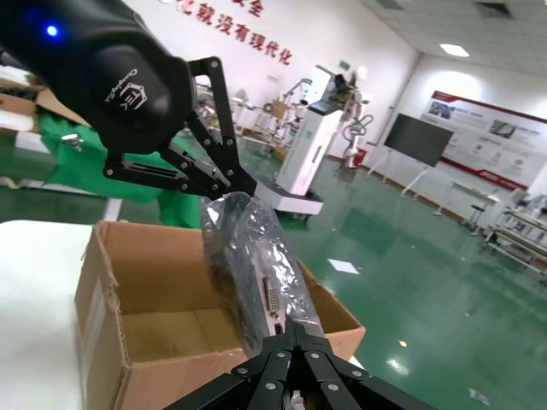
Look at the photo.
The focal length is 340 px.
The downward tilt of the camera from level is 14 degrees.
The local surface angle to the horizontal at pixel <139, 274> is 90 degrees.
